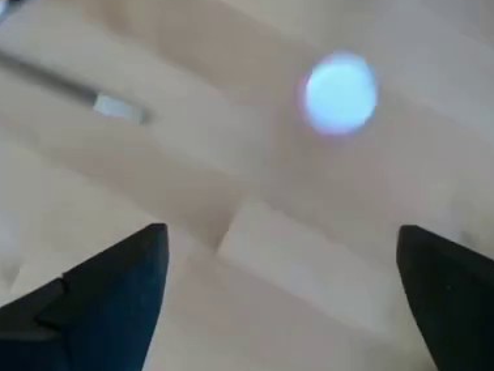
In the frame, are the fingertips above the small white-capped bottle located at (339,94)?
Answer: no
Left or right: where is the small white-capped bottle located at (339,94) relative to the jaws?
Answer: right
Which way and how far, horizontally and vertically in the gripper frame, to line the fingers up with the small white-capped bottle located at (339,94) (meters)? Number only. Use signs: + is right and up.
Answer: 0.023, 0.027
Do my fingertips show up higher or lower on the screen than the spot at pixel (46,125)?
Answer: lower
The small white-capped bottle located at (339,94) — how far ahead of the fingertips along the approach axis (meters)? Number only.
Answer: 0.062
